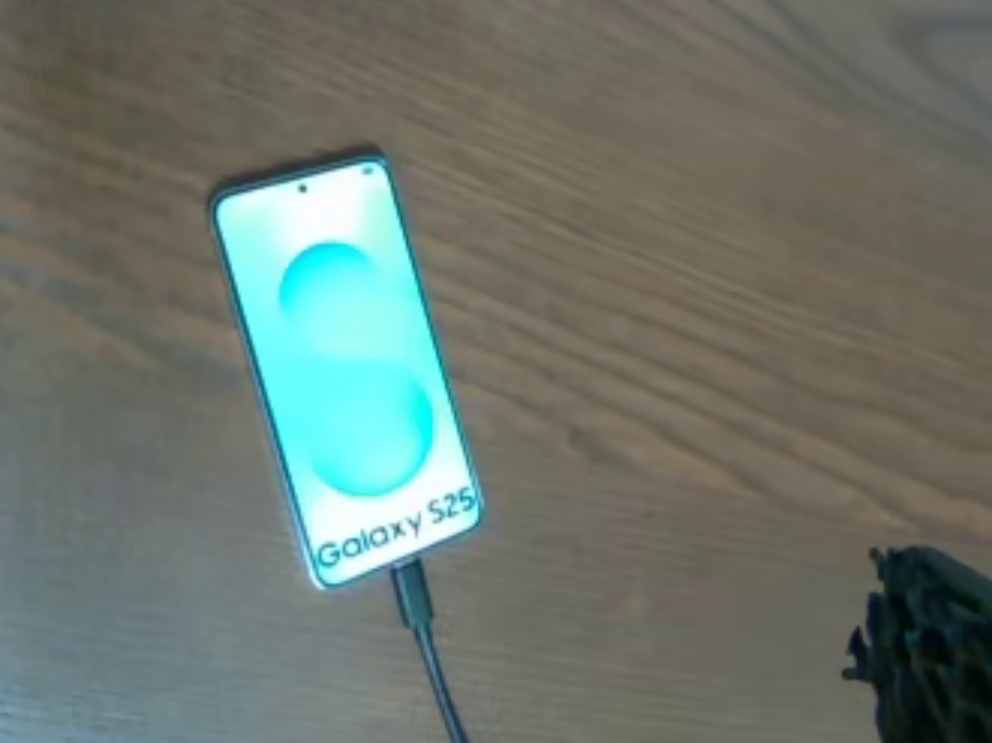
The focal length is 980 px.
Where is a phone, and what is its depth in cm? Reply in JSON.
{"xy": [320, 257], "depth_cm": 35.4}
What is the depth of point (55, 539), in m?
0.318
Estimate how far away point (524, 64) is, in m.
0.405
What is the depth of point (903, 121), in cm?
49.7
